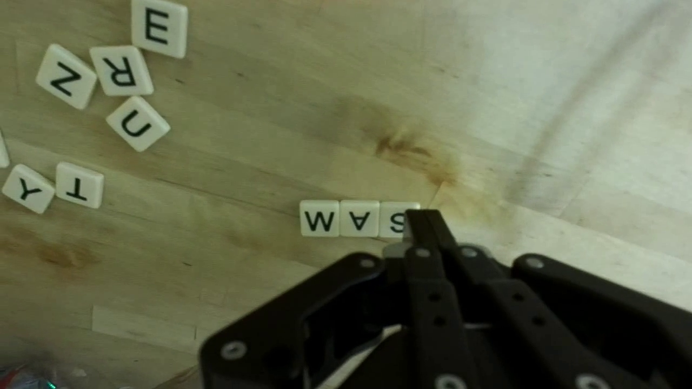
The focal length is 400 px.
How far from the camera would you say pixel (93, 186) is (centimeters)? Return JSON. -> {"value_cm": 18.1}
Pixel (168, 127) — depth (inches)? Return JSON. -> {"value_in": 6.6}
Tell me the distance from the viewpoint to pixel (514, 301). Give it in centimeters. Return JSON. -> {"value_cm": 9.5}
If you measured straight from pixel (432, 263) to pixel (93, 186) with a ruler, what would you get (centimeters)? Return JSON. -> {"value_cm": 15.6}
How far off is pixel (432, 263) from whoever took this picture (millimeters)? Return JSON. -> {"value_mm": 121}
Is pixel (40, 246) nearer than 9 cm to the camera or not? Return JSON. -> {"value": false}
